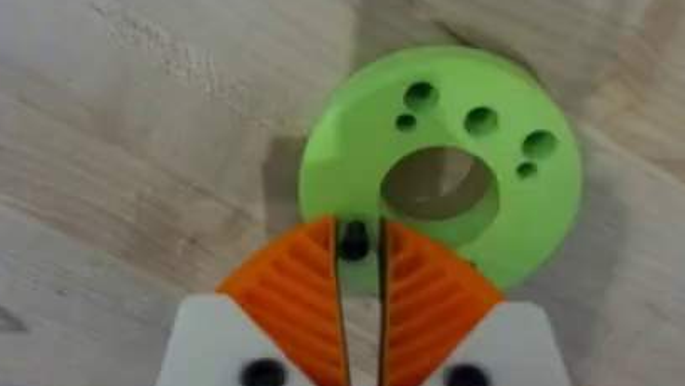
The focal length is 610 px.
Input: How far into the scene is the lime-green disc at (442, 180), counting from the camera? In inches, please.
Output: 8.3 in
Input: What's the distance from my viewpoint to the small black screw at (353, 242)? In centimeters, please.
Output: 20.4 cm
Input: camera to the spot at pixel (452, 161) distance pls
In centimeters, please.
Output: 20.6 cm
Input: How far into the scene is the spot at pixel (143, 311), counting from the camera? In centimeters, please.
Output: 24.8 cm
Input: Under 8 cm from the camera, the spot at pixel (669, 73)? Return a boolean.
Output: False
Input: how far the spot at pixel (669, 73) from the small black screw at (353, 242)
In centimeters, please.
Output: 11.3 cm
